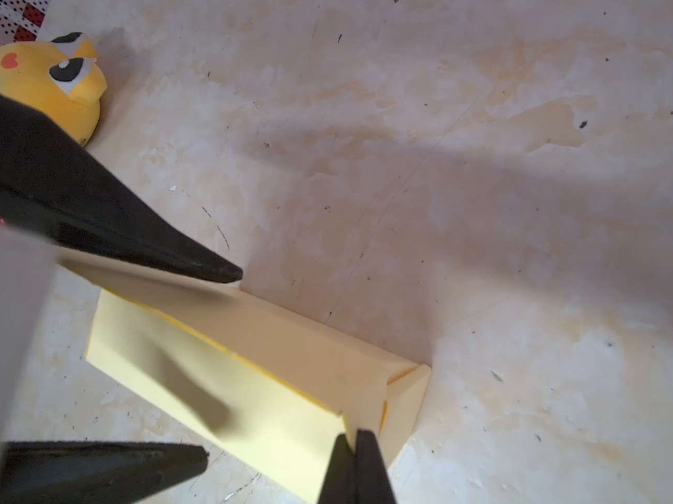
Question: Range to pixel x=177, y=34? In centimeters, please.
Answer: approximately 35.1 cm

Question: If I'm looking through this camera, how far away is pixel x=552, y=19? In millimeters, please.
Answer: approximately 212 mm

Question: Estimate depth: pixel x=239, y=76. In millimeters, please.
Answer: approximately 310 mm

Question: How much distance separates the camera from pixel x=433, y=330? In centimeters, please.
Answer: approximately 21.1 cm

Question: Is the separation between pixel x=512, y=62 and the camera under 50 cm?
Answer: yes

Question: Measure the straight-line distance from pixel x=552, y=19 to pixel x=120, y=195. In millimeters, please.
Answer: approximately 253 mm

